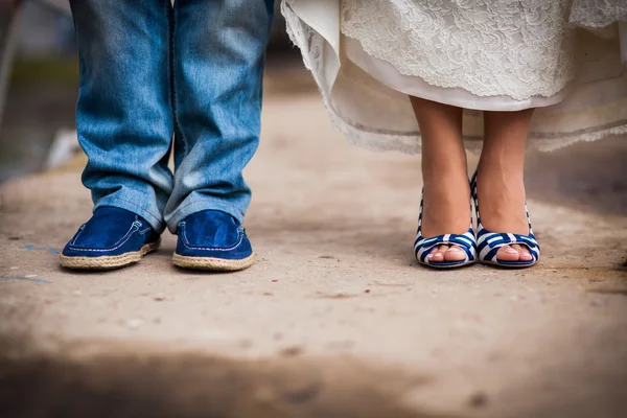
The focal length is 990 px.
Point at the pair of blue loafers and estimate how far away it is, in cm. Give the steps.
Location: (140, 240)
Endpoints: (69, 242), (249, 242)
Apparent size = 249 − 69 = 180 px
True size ≈ 24.6 cm
Depth = focal length × true size ÷ apparent size = 990 × 24.6 ÷ 180 = 135.3 cm
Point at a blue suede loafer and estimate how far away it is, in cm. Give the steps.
Location: (110, 240)
Endpoints: (61, 255), (153, 229)
Apparent size = √((153 − 61)² + (255 − 229)²) = 96 px
True size ≈ 13.0 cm
Depth = focal length × true size ÷ apparent size = 990 × 13.0 ÷ 96 = 134.1 cm
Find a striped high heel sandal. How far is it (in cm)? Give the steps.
Location: (502, 240)
Endpoints: (470, 187), (531, 265)
Apparent size = √((531 − 470)² + (265 − 187)²) = 99 px
True size ≈ 13.8 cm
Depth = focal length × true size ÷ apparent size = 990 × 13.8 ÷ 99 = 138.0 cm
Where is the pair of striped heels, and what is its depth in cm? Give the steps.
Location: (475, 242)
Endpoints: (414, 241), (539, 247)
Apparent size = √((539 − 414)² + (247 − 241)²) = 125 px
True size ≈ 17.6 cm
Depth = focal length × true size ÷ apparent size = 990 × 17.6 ÷ 125 = 139.4 cm
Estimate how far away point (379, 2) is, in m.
1.361
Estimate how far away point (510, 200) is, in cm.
140.9
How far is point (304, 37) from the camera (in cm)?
140.3
